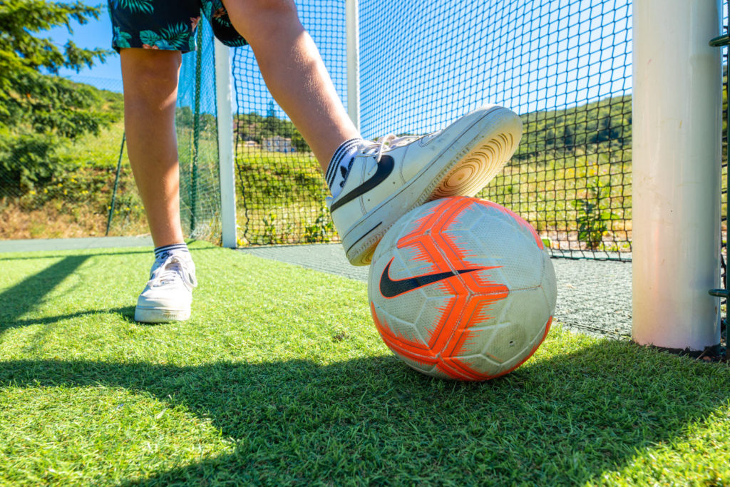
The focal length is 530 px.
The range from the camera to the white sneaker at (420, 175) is 0.673 m.
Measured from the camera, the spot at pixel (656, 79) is 0.645 m away.
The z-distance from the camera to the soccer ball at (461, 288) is 0.551 m.
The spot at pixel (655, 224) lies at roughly 0.658 m from the camera.
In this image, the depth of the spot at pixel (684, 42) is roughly 0.630 m.
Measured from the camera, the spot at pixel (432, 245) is 0.578 m away.
